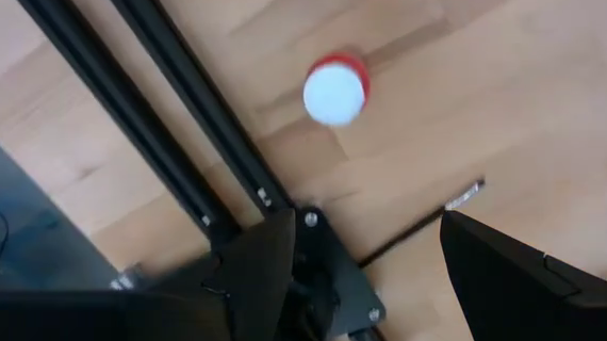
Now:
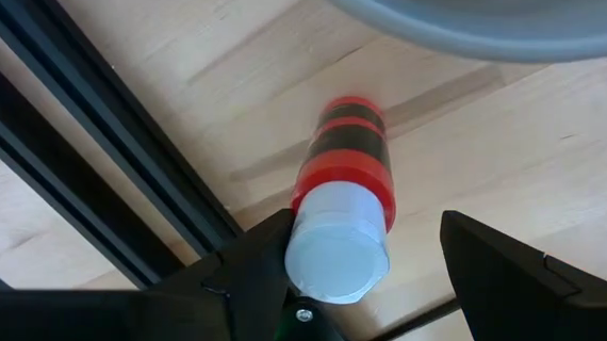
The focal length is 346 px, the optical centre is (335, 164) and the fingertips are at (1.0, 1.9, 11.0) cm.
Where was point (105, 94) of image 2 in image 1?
[171, 39]
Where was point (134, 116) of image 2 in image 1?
[188, 58]
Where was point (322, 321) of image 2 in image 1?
[327, 231]
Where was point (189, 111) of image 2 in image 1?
[227, 57]
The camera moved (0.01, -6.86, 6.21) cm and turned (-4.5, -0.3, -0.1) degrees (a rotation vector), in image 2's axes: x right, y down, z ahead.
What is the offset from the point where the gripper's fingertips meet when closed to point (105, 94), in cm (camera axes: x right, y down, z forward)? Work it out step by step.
In image 1: (171, 39)
Lens distortion: small
With the camera's turn undone = (171, 39) rotated by (4.5, 0.3, 0.1) degrees = (168, 7)
Shift in y = 7 - 94 = -87 px
Pixels from centre = 7 - 164 = -157 px
Depth = (focal length · move down - pixels from centre · move ahead) / shift = (346 · (-6.86) - (-157) · 6.21) / (-87) = (-2373.56 - (-974.97)) / (-87) = -1398.59 / (-87) = 16.1 cm
Right of the camera = (x - centre x) · depth / focal length = (105 - 335) · 16.1 / 346 = -10.7 cm
Down from the camera = (y - centre y) · depth / focal length = (94 - 164) · 16.1 / 346 = -3.3 cm
From the fingertips = (right, down, depth) - fingertips = (-10.7, -3.3, 16.1) - (1.0, 1.9, 11.0) = (-11.7, -5.2, 5.1) cm
Between the fingers? no
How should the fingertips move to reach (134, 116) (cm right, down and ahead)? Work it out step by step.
In image 1: (188, 58)
Lens distortion: small
With the camera's turn undone = (188, 58) rotated by (4.5, 0.3, 0.1) degrees = (186, 27)
Shift in y = 27 - 116 = -89 px
Pixels from centre = 27 - 164 = -137 px
Depth = (focal length · move down - pixels from centre · move ahead) / shift = (346 · (-6.86) - (-137) · 6.21) / (-89) = (-2373.56 - (-850.77)) / (-89) = -1522.79 / (-89) = 17.1 cm
Right of the camera = (x - centre x) · depth / focal length = (134 - 335) · 17.1 / 346 = -9.9 cm
Down from the camera = (y - centre y) · depth / focal length = (116 - 164) · 17.1 / 346 = -2.4 cm
From the fingertips = (right, down, depth) - fingertips = (-9.9, -2.4, 17.1) - (1.0, 1.9, 11.0) = (-10.9, -4.3, 6.1) cm
Between the fingers? no
